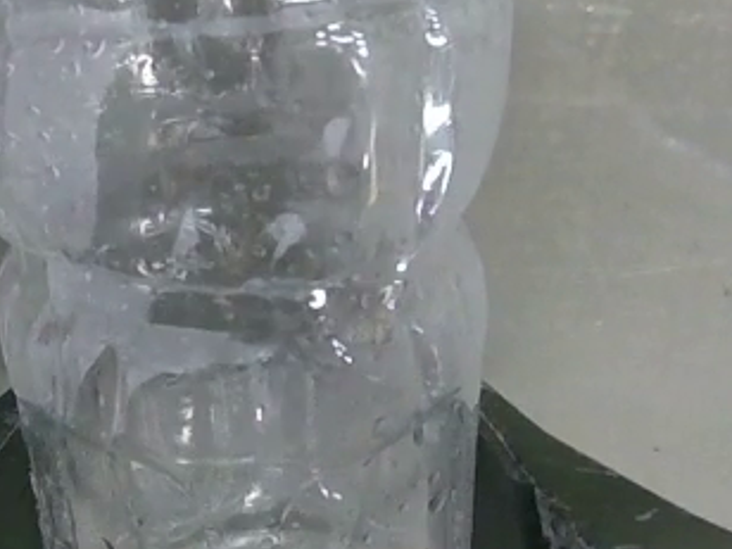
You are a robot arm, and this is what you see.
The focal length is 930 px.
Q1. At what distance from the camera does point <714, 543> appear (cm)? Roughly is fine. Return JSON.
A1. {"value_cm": 8}

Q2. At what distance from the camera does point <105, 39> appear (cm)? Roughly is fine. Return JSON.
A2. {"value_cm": 10}

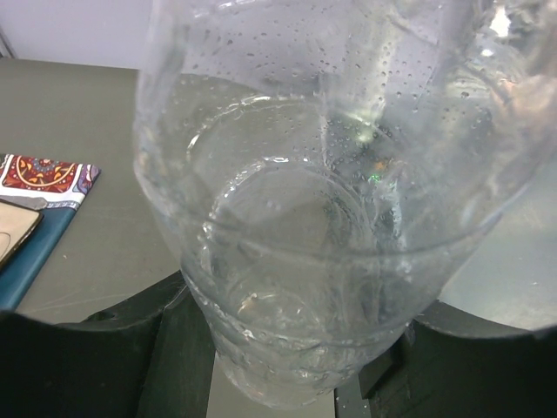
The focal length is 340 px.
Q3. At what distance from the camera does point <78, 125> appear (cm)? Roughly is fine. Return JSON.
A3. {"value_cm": 63}

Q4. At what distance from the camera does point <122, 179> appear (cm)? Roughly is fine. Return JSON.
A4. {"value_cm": 57}

